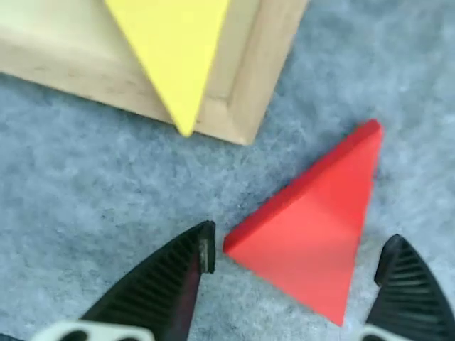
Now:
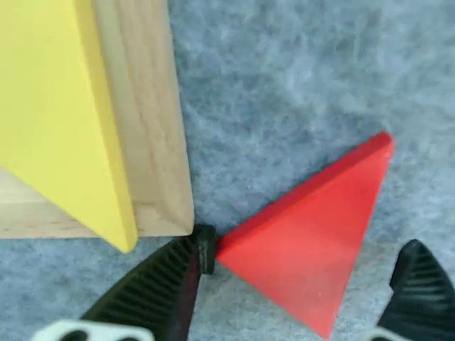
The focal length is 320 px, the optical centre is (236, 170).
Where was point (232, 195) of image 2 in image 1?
[318, 96]
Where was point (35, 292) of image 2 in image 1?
[25, 163]
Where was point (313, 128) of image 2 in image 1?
[441, 37]
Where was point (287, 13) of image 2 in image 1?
out of view
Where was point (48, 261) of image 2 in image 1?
[62, 123]
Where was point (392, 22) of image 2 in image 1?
out of view
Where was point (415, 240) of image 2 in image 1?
on the gripper
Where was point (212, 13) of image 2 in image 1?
out of view
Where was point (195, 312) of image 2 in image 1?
hidden
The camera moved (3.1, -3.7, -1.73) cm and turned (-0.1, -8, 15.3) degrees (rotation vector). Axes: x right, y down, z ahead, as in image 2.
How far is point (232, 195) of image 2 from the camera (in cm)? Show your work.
Same point in image 1: (318, 96)
Lens distortion: small
Corrected for the turn = (318, 96) rotated by (0.1, 8, -15.3) degrees = (343, 66)
Parallax in y = 66 - 195 = -129 px
Pixels from centre = 66 - 170 = -104 px
Depth = (focal length * move down - pixels from centre * move ahead) / parallax = (320 * (-3.7) - (-104) * (-1.73)) / (-129) = (-1184 - 179.92) / (-129) = -1363.92 / (-129) = 10.6 cm
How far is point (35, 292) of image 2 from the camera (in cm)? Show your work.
Same point in image 1: (25, 163)
Lens distortion: small
Corrected for the turn = (25, 163) rotated by (0.1, 8, -15.3) degrees = (89, 209)
Parallax in y = 209 - 292 = -83 px
Pixels from centre = 209 - 170 = 39 px
Depth = (focal length * move down - pixels from centre * move ahead) / parallax = (320 * (-3.7) - 39 * (-1.73)) / (-83) = (-1184 - (-67.47)) / (-83) = -1116.53 / (-83) = 13.5 cm
